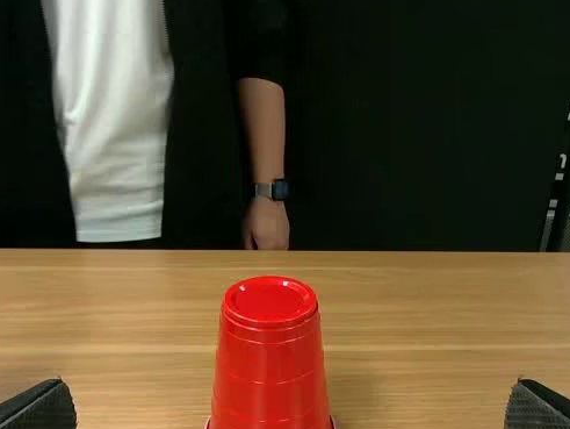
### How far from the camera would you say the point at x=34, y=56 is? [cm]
Around 61.4 cm

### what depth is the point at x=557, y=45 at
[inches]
Around 34.8 in

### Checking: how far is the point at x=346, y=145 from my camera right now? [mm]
Around 871 mm

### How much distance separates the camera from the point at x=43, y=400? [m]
Around 0.083 m

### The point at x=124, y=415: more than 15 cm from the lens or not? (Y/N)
Y

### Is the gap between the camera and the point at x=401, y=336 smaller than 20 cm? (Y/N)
N

